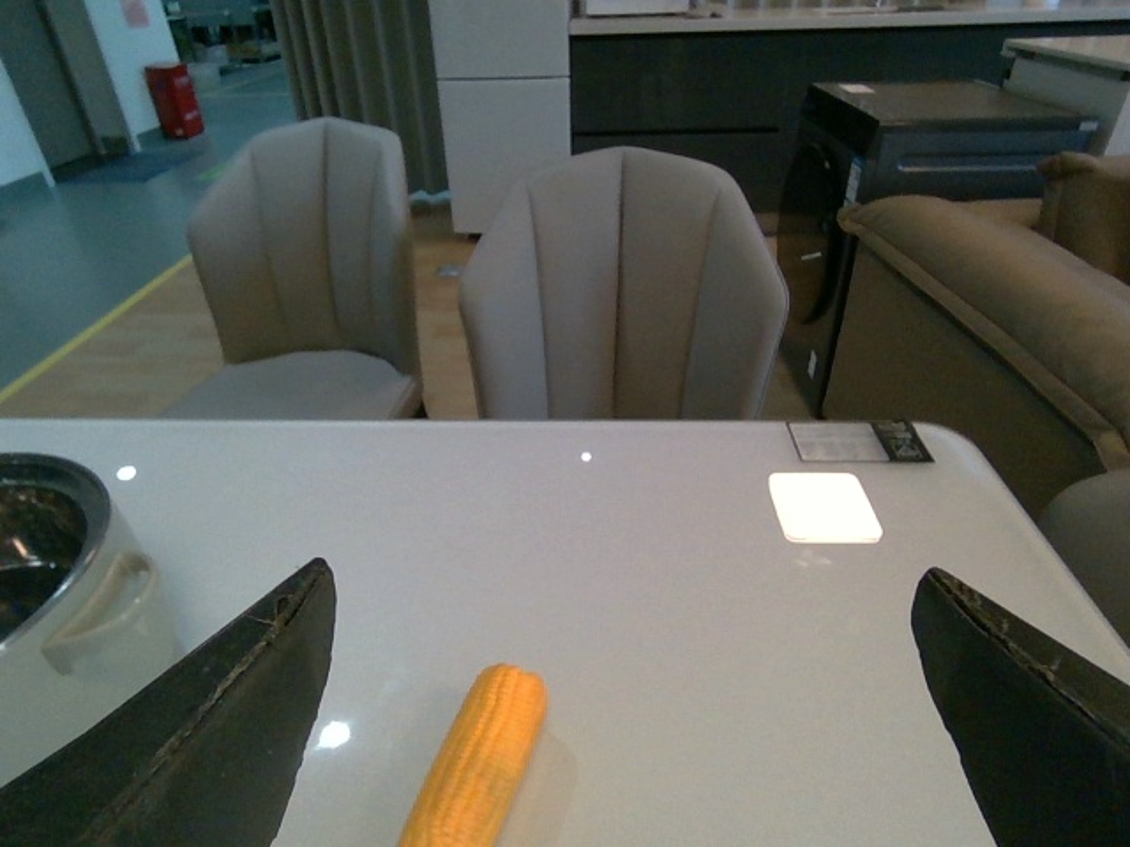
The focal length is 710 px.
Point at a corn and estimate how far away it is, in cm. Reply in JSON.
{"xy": [474, 757], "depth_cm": 38.5}
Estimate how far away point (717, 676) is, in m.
0.499
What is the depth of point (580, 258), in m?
1.012
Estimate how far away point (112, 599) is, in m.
0.388
